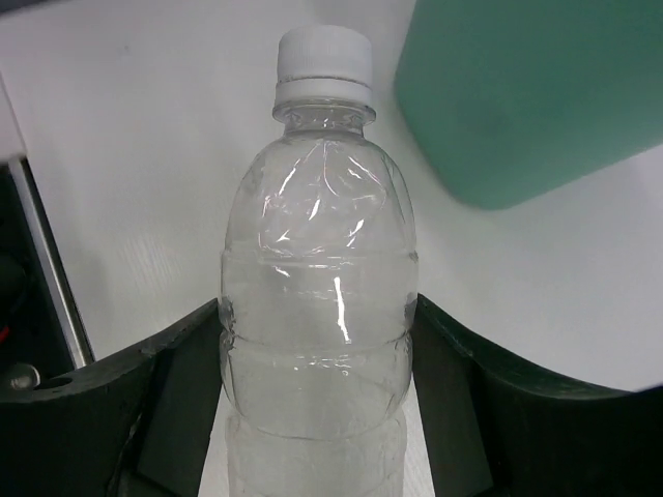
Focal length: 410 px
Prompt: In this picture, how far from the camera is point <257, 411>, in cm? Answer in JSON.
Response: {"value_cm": 12.7}

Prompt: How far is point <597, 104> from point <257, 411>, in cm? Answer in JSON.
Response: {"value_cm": 20.2}

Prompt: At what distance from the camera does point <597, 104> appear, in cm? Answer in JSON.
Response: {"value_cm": 19.2}

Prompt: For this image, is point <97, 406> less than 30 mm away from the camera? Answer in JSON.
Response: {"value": false}

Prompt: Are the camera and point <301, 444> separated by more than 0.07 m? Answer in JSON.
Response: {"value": true}

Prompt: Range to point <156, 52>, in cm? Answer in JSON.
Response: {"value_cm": 38.4}

